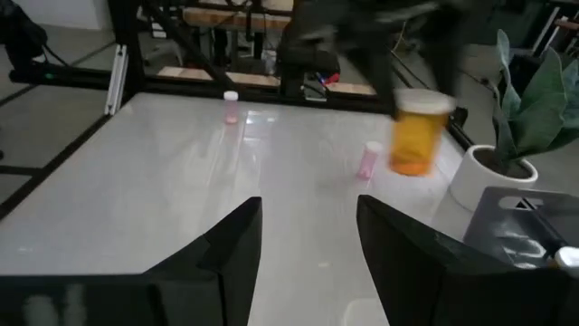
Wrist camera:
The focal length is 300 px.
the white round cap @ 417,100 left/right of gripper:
right
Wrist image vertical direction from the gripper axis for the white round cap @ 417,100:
up
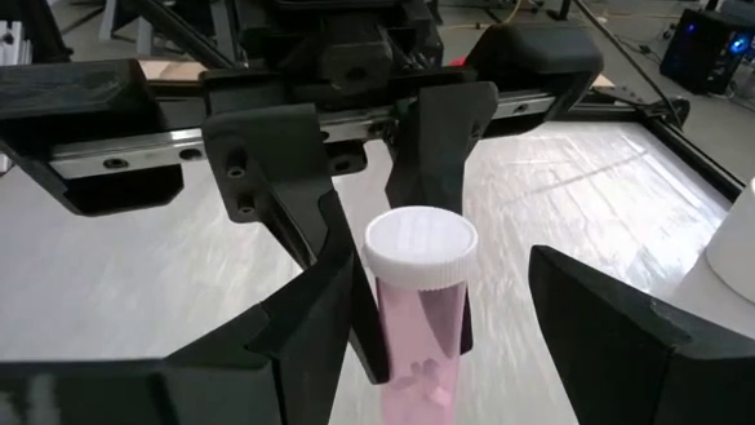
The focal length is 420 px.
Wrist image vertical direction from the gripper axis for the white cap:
up
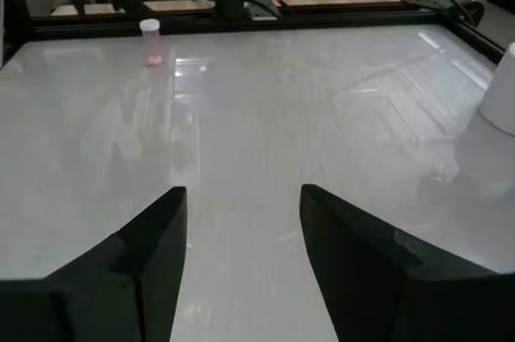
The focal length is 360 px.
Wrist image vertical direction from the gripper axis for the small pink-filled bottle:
up
